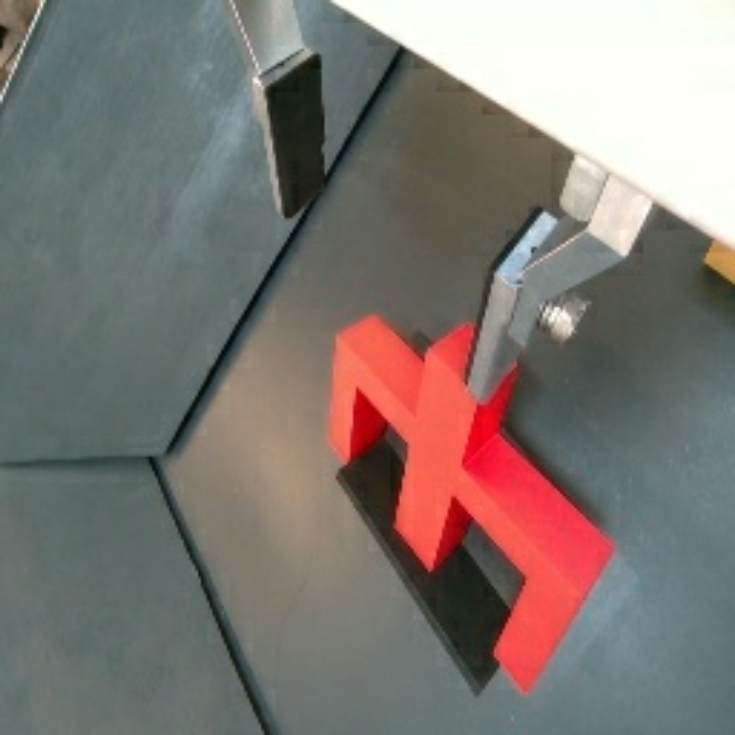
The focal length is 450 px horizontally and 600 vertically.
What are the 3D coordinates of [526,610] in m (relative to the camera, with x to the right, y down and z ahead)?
(0.075, 0.082, 0.200)

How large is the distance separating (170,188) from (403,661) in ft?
1.001

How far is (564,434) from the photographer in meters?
0.258

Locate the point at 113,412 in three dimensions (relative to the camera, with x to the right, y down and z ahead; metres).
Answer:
(-0.210, 0.029, 0.381)

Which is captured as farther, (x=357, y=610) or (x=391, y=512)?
(x=357, y=610)

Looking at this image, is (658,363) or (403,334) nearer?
(658,363)

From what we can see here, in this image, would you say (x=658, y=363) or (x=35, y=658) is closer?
(x=658, y=363)

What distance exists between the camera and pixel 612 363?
0.823 ft

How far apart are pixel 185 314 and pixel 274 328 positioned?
0.242 feet

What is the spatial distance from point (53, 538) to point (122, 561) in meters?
0.059

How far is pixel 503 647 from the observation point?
21.9 cm

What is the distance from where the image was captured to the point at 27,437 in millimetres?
381

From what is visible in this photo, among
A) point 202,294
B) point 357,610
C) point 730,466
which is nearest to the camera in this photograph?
point 730,466

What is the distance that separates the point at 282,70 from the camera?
0.137m

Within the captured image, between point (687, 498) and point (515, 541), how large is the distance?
0.348ft

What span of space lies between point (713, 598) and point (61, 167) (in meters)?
0.458

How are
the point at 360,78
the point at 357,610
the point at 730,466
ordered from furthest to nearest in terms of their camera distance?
1. the point at 360,78
2. the point at 357,610
3. the point at 730,466

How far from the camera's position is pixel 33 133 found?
0.325m

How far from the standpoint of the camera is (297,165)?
157 millimetres

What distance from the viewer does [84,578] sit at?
13.75 inches

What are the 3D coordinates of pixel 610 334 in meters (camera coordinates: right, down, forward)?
(0.143, -0.014, 0.254)

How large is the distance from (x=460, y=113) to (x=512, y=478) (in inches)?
7.97

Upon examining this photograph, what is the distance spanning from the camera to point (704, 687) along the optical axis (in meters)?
0.216
